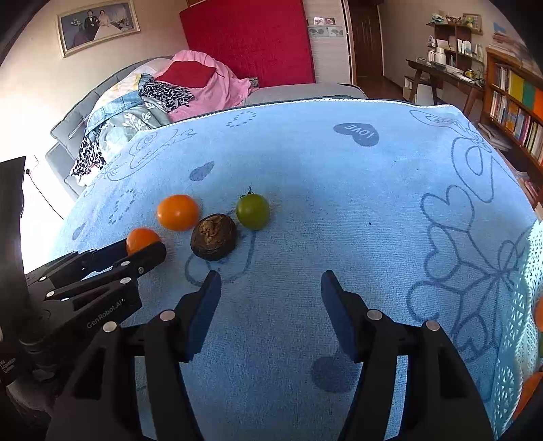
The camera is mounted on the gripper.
does point (214, 371) exceed 20 centimetres in distance from the camera
Format: JSON
Answer:
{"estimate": false}
Estimate how far point (214, 371) lies from point (299, 142) in the physical scene. Report lengths in cm. Format: JSON
Answer:
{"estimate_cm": 26.2}
Let me know whether point (248, 88) is farther from the camera than 100 centimetres. Format: JSON
Answer:
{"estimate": true}
What's the z-distance of point (348, 368) from the camera? Report lengths in cm. Format: JSON
Answer:
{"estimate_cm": 9.9}
What's the range from the camera to point (299, 142)? Report lengths in cm. Format: JSON
Answer:
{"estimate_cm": 25.7}
From where this photo was taken, how far away is point (130, 329)? Report lengths in cm. Format: JSON
Answer:
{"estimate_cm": 6.5}
From the camera, how far is point (339, 189)? Report lengths in cm. Format: JSON
Answer:
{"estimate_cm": 19.1}
At what distance from the camera does point (356, 54) appear? Report lengths in cm. Format: JSON
Answer:
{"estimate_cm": 334.9}
